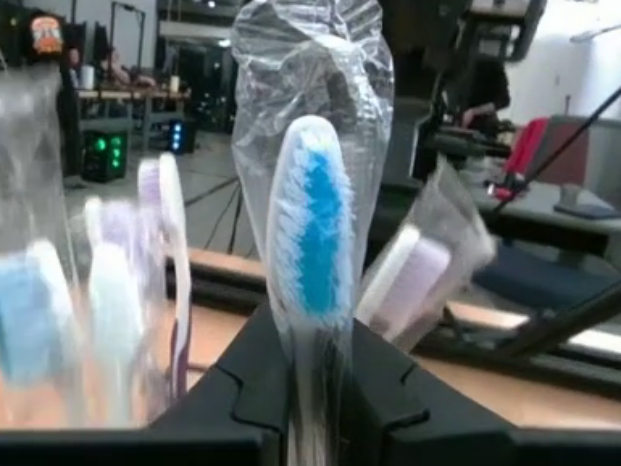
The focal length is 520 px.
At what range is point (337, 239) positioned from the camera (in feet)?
0.283

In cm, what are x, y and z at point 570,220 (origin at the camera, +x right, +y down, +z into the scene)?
(47.1, -2.4, 101.9)

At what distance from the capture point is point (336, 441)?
81 mm

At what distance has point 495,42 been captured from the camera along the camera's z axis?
12.21 inches

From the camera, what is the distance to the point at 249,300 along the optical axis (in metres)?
0.523

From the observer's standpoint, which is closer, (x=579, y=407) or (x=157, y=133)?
(x=579, y=407)

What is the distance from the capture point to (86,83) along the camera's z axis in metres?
4.382

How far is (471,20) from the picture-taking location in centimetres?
30.6

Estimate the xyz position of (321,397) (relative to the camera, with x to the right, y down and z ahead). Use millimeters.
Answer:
(2, 27, 86)

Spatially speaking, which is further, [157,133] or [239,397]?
[157,133]

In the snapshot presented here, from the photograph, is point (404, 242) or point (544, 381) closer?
point (404, 242)

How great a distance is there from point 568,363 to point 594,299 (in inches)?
2.56

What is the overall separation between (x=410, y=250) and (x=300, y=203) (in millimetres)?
75

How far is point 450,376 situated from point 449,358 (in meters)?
0.026

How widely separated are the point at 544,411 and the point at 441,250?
365 millimetres

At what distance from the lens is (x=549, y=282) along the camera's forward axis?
5.892ft

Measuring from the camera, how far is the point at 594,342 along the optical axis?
0.591 metres

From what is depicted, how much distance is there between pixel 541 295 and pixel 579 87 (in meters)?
3.918

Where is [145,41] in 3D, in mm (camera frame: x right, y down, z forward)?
(-1689, -1970, 5142)

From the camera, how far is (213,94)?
558.1 centimetres

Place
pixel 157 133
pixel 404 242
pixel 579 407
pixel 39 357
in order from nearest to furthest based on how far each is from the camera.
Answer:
pixel 39 357, pixel 404 242, pixel 579 407, pixel 157 133

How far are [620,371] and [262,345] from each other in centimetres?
54.3

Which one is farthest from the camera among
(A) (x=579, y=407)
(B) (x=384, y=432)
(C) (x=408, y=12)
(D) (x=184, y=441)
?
(A) (x=579, y=407)
